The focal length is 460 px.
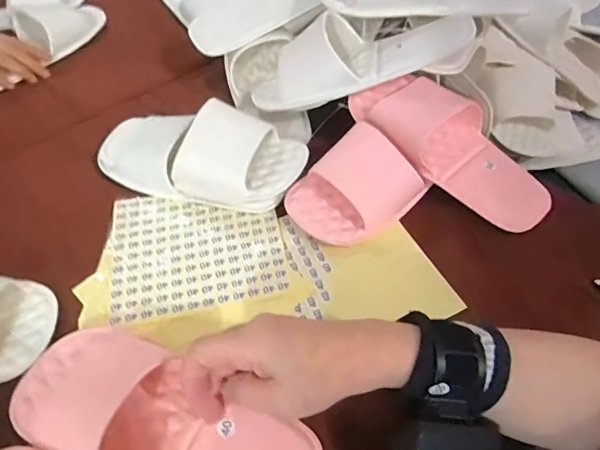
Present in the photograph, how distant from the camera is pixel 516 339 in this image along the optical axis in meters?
0.339

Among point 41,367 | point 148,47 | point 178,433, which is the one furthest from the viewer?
point 148,47

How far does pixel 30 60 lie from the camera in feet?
2.212

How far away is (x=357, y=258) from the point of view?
0.441 metres

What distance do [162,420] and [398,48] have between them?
427mm

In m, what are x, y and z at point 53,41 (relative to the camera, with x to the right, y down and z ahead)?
(-0.366, -0.273, 0.684)

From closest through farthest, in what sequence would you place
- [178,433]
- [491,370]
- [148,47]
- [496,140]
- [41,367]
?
[491,370] → [178,433] → [41,367] → [496,140] → [148,47]

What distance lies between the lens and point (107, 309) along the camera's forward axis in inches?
16.47

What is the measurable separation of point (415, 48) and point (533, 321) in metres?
0.301

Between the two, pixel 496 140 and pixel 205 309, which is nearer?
pixel 205 309

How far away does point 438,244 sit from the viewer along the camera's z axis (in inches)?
17.99

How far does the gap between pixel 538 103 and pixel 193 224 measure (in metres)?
0.496

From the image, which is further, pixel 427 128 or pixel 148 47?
pixel 148 47

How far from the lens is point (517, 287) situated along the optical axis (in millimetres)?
430

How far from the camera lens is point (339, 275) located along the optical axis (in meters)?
0.432

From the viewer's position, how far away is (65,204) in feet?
1.713

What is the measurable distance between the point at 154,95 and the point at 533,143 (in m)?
0.511

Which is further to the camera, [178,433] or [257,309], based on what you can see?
[257,309]

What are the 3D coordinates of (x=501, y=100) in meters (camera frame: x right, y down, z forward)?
(0.279, -0.172, 0.639)

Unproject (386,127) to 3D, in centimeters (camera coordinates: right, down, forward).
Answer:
(9.1, -10.4, 49.0)

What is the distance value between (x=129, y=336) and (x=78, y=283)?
0.337 feet

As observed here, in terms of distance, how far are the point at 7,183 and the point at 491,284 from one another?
1.773 ft

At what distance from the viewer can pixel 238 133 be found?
48.5 cm
